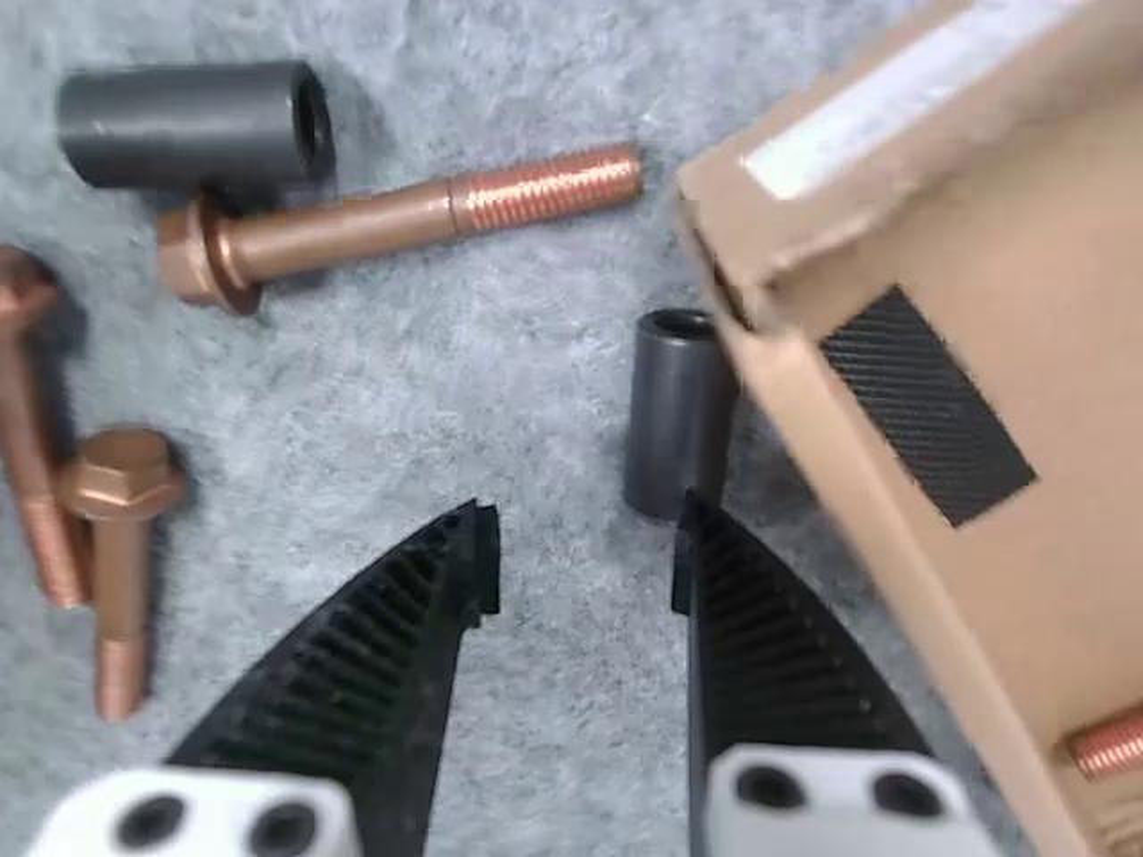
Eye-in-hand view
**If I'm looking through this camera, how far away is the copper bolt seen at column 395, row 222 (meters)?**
0.123m.

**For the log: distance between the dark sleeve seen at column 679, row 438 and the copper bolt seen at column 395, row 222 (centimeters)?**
5.6cm.

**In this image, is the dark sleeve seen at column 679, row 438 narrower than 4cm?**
Yes.

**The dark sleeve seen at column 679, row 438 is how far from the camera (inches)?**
5.2in.

